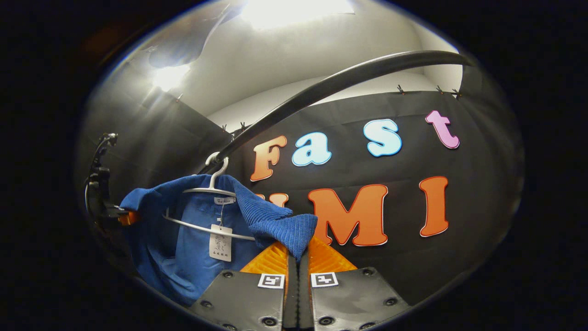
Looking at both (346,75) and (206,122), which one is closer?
(346,75)

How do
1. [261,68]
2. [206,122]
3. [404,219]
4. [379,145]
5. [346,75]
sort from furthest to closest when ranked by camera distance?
[261,68] > [206,122] > [379,145] > [404,219] > [346,75]

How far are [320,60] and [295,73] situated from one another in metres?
0.388

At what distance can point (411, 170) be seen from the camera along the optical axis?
50.6cm

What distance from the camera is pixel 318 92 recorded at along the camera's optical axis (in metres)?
0.118

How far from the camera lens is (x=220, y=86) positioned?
1.680 meters

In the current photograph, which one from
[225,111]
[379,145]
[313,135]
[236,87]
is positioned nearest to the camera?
[379,145]

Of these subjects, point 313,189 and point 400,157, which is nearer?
point 400,157

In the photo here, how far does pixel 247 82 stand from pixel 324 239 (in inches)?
86.89

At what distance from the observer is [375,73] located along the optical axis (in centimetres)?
8.3

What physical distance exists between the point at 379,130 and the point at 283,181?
2.046 feet

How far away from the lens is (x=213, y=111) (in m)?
2.210

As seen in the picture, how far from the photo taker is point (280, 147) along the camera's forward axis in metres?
0.954

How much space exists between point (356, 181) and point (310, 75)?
169.9cm

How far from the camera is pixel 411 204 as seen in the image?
1.513 feet

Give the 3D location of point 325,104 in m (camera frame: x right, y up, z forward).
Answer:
(0.212, 0.505, 0.915)

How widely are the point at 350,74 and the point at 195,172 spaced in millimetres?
1127

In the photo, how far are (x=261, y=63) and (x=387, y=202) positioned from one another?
2035 millimetres

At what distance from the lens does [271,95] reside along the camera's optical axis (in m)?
1.640

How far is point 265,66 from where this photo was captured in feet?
4.643

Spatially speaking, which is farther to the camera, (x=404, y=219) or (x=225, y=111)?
(x=225, y=111)

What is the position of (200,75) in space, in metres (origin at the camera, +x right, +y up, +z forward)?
(-1.401, 1.556, 1.379)

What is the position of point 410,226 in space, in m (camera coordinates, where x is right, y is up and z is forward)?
(0.485, -0.276, 0.427)
